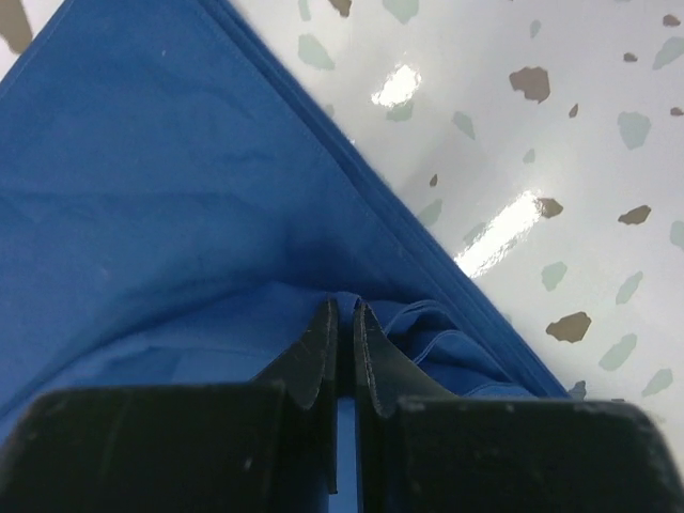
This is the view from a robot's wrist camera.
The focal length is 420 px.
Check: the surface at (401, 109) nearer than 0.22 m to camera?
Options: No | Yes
Yes
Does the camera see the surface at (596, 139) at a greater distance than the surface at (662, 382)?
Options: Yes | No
No
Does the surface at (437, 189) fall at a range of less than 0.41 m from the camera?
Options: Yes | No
Yes
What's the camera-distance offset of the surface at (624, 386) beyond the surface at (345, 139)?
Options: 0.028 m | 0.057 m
0.028 m
